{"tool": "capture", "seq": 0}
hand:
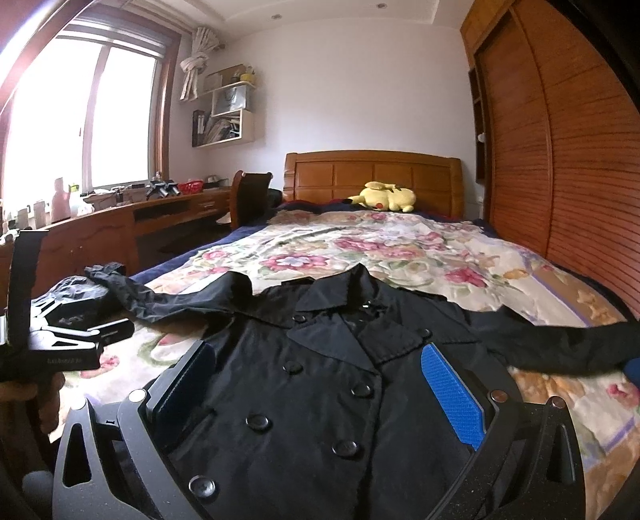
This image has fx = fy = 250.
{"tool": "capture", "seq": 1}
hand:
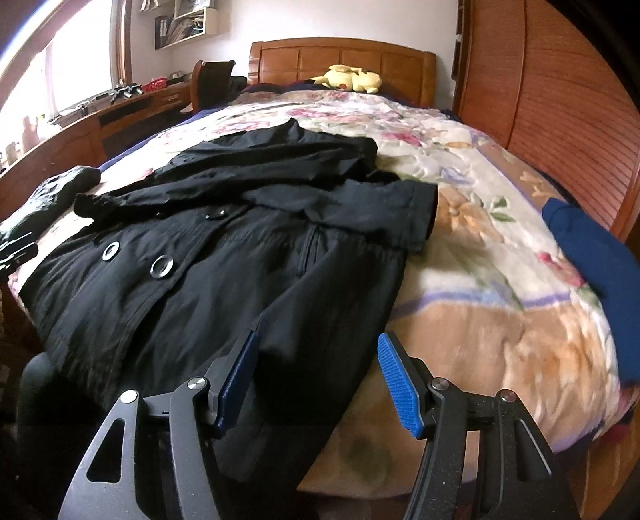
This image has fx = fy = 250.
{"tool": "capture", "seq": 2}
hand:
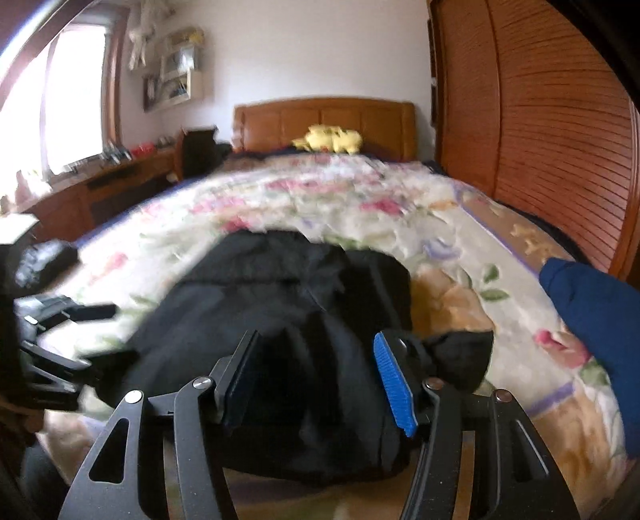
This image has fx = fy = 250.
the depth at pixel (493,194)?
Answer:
0.74 metres
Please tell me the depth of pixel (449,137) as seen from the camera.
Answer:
1.15 metres
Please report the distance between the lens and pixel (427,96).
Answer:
1.50 metres
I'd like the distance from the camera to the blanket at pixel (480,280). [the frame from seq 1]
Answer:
0.20 metres
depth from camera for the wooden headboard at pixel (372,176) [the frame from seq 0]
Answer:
1.78 metres
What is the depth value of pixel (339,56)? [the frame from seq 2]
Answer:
1.43 metres
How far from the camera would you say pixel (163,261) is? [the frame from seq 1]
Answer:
0.18 metres
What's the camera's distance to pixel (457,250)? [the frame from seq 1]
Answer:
0.23 metres
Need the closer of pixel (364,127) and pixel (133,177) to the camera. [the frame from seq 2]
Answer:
pixel (133,177)
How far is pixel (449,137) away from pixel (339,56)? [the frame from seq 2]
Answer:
1.07 metres
